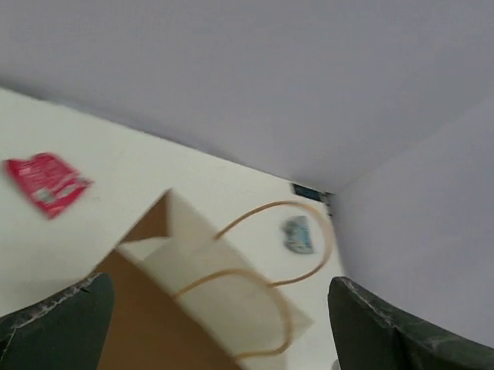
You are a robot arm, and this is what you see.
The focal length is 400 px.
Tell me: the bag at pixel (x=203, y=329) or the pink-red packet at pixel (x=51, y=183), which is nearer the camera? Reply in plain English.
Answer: When the bag at pixel (x=203, y=329) and the pink-red packet at pixel (x=51, y=183) are compared by distance to the camera, the closer is the bag.
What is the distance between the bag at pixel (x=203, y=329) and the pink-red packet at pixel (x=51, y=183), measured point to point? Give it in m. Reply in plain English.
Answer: From the bag at pixel (x=203, y=329) to the pink-red packet at pixel (x=51, y=183) it is 0.388 metres.
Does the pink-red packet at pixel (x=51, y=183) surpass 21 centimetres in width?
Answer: nope
